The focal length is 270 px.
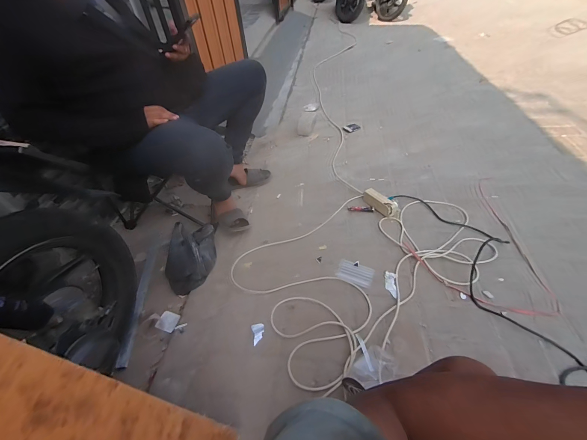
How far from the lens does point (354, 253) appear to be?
1045 mm

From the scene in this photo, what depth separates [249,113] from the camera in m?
1.222

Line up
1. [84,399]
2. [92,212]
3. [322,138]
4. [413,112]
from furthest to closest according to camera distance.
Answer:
1. [413,112]
2. [322,138]
3. [92,212]
4. [84,399]

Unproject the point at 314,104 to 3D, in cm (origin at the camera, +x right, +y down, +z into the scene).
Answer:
(16.3, -89.0, 208.2)

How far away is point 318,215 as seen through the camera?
1.219m

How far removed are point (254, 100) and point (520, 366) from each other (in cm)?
131.7

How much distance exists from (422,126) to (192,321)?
1.755 meters

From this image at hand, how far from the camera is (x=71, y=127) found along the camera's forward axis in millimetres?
856

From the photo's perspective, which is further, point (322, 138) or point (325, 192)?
point (322, 138)

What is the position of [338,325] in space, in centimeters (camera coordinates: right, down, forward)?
(14.2, 33.0, 85.1)

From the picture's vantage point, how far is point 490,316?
836 mm

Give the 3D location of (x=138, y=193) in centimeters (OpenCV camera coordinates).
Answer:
(-60.1, -10.2, 104.8)

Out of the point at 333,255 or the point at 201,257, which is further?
the point at 333,255

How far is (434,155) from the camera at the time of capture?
1.630 m

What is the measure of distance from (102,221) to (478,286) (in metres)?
1.476

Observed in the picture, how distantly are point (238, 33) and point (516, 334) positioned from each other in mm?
2547

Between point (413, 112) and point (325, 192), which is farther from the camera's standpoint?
point (413, 112)

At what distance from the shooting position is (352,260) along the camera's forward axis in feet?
3.349

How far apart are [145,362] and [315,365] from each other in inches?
20.73

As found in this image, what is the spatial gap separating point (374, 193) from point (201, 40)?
1421mm

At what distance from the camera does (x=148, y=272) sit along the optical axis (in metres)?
1.066

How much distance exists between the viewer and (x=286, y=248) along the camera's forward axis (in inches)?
43.22

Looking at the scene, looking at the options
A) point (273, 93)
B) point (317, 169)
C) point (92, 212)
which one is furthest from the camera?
point (273, 93)
